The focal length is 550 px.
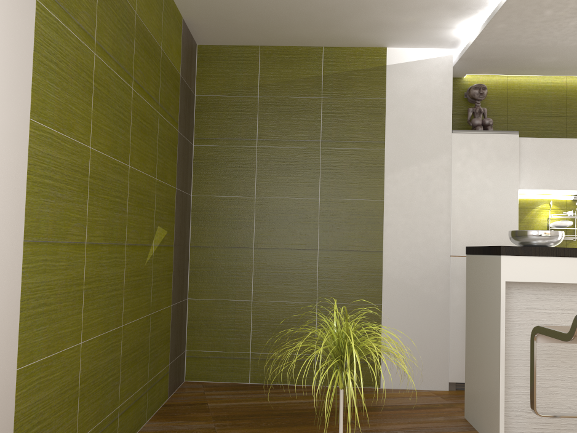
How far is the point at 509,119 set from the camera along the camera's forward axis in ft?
16.0

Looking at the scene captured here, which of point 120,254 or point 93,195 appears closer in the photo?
point 93,195

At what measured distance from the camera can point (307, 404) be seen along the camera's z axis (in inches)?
150

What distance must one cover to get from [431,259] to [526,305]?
47.3 inches

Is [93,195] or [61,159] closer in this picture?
[61,159]

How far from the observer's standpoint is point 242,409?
365 centimetres

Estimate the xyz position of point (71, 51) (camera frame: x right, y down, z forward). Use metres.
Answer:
(-0.85, -0.65, 2.15)

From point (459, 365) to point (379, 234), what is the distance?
1208 mm

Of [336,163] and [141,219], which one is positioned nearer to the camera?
[141,219]

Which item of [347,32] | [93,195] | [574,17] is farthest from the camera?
[347,32]

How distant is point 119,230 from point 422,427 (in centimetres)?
219

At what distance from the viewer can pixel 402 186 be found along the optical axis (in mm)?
4406

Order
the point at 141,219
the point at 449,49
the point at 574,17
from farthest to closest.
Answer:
1. the point at 449,49
2. the point at 574,17
3. the point at 141,219

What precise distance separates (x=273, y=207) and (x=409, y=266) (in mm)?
1188

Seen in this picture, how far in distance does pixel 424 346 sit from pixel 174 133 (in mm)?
2530

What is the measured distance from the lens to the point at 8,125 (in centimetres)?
172

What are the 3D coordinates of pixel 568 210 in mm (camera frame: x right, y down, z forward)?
(2470, -51, 4818)

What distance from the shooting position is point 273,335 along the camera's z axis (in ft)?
14.3

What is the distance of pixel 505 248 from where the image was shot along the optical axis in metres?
3.02

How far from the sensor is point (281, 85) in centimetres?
449

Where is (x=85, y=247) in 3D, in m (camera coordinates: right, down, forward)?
(-0.87, 0.13, 2.34)

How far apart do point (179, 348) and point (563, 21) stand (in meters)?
3.57

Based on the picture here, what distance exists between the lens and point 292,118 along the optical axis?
14.7 ft
